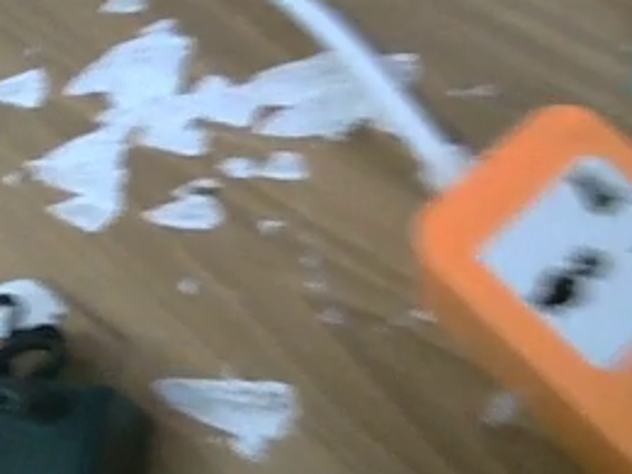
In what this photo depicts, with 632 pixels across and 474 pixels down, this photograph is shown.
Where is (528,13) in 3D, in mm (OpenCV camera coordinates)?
(55, -58, 247)

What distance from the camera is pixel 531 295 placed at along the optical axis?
0.18 m

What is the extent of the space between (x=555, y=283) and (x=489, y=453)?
1.69 inches

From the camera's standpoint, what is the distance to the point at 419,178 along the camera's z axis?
231 millimetres

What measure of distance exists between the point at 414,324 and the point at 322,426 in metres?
0.03

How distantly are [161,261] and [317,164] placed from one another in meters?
0.04

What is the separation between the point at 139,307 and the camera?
226mm

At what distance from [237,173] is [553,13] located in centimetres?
9.1

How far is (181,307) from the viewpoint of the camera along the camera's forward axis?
22.5 centimetres

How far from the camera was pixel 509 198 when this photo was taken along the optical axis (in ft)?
0.63

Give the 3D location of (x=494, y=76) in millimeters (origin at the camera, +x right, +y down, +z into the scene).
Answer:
(45, -40, 241)

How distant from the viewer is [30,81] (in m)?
0.26

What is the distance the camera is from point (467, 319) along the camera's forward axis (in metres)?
0.19

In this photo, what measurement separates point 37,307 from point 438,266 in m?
0.10

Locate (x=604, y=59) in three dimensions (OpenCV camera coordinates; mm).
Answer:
(72, -44, 239)

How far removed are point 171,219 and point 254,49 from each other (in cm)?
5.2

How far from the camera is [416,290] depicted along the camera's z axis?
22.1cm

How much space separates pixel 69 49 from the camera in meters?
0.26
